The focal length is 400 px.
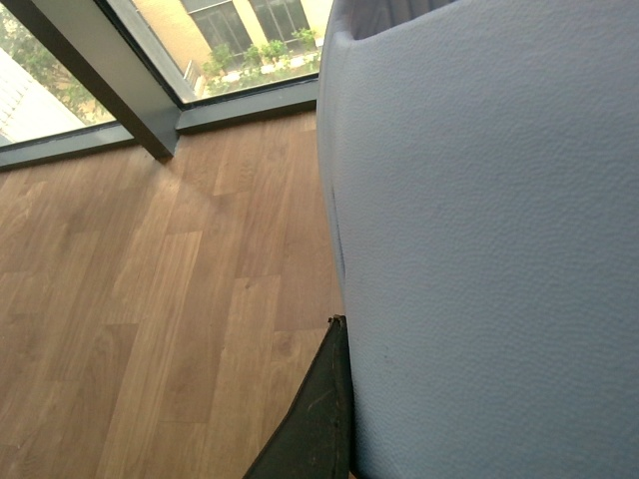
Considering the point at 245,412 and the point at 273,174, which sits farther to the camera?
the point at 273,174

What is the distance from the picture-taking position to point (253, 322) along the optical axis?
0.730 metres

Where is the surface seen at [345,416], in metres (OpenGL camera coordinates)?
(0.004, -0.028, -0.066)

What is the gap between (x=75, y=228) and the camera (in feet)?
3.434

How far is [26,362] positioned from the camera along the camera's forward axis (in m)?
0.871

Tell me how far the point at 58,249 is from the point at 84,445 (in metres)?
0.528

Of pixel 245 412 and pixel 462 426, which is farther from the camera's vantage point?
pixel 245 412

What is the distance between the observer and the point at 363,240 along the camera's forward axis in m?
0.073

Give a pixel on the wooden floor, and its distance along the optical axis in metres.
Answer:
[151,300], 0.840 metres

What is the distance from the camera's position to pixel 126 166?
1111 millimetres

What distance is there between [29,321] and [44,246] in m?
0.217

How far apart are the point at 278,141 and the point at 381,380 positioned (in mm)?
937

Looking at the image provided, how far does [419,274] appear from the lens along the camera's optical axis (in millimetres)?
65

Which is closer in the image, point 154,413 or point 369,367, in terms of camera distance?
point 369,367

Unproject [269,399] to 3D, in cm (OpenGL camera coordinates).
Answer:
(-8.0, -25.1, -64.3)

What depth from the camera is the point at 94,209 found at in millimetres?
1059

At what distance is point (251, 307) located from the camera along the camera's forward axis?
0.749 m

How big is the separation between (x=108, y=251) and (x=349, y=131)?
1.027 meters
